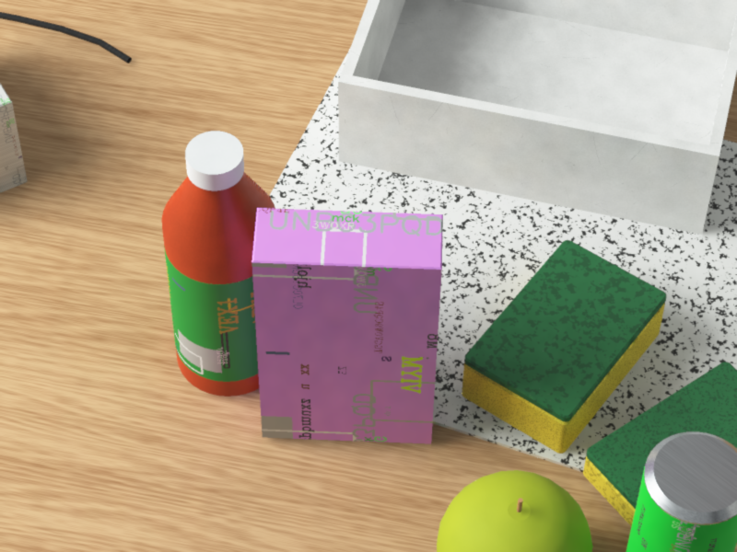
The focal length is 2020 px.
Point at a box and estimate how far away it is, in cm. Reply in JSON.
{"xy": [346, 323], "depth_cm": 106.2}
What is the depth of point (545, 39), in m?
1.34
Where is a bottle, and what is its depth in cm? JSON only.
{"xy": [214, 266], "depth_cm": 107.4}
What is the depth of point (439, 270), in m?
1.02
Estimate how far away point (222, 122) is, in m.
1.30
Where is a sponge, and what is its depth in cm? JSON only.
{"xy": [563, 345], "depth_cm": 114.6}
